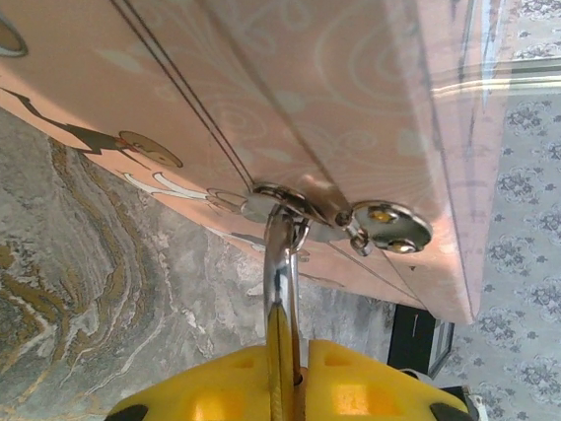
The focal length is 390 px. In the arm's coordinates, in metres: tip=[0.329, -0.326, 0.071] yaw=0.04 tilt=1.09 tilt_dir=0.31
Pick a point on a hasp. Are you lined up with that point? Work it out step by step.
Hasp: at (329, 213)
Spot straight below the gripper: (136, 317)
Error right in the picture ≈ -0.004 m
Error up in the picture ≈ 0.038 m
Picture right, in the arm's axes = (cos(yaw), sin(yaw)) = (cos(0.04), sin(0.04)) = (0.999, 0.040)
Picture up, in the arm's axes = (-sin(yaw), cos(yaw)) = (-0.040, 0.999)
Move = error right × picture right + error up × picture up = -0.004 × (0.999, 0.040) + 0.038 × (-0.040, 0.999) = (-0.006, 0.038) m
Goal = tip + move = (0.329, -0.326) + (-0.006, 0.038) = (0.323, -0.288) m
Length of the move = √((-0.006)² + 0.038²) = 0.038 m
Lined up (within 0.02 m)? 0.038 ≥ 0.02, so no
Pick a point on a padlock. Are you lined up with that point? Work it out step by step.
Padlock: at (282, 371)
Spot straight below the gripper: (136, 317)
Error right in the picture ≈ -0.021 m (measured parallel to the ground, though from here the point appears right of the landing spot)
Error up in the picture ≈ 0.014 m (measured parallel to the ground, though from here the point appears below the landing spot)
Picture right, in the arm's axes = (cos(yaw), sin(yaw)) = (cos(0.04), sin(0.04)) = (0.999, 0.040)
Picture up, in the arm's axes = (-sin(yaw), cos(yaw)) = (-0.040, 0.999)
Move = error right × picture right + error up × picture up = -0.021 × (0.999, 0.040) + 0.014 × (-0.040, 0.999) = (-0.022, 0.013) m
Goal = tip + move = (0.329, -0.326) + (-0.022, 0.013) = (0.307, -0.313) m
Length of the move = √((-0.022)² + 0.013²) = 0.026 m
Lined up (within 0.02 m)? 0.026 ≥ 0.02, so no
